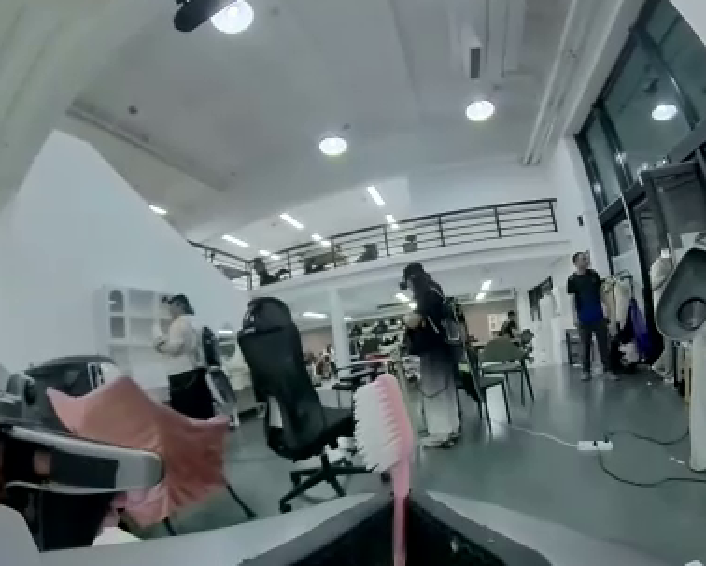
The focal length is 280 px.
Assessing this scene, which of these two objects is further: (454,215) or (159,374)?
(454,215)

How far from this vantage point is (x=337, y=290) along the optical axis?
653.8 cm

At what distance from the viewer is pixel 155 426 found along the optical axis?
0.900 meters

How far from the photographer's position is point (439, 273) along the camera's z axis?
5.995 m

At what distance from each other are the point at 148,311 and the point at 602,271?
261.79 inches

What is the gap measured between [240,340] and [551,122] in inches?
241.89

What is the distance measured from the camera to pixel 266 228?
7670 mm

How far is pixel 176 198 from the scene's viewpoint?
717.8cm

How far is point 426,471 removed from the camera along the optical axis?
1.454 m

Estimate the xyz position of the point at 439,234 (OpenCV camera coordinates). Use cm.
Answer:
(184.7, -110.1, 604.4)

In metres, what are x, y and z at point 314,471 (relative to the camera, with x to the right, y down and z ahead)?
(-0.273, 1.130, 1.477)

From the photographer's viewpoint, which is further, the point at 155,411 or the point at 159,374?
the point at 159,374

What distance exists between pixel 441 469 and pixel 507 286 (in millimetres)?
5722

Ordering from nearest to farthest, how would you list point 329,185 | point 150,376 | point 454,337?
point 454,337
point 150,376
point 329,185

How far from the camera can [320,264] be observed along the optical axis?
7007mm

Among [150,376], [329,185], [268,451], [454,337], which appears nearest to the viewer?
[454,337]

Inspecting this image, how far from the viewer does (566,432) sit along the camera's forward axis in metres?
1.520

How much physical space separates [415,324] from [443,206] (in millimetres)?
4852

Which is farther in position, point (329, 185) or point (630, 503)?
point (329, 185)

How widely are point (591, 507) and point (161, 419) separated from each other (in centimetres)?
185.6

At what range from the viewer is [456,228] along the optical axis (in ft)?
19.421

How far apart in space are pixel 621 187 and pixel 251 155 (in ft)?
23.469

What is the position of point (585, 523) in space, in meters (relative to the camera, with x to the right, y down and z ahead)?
(0.923, 0.922, 0.614)
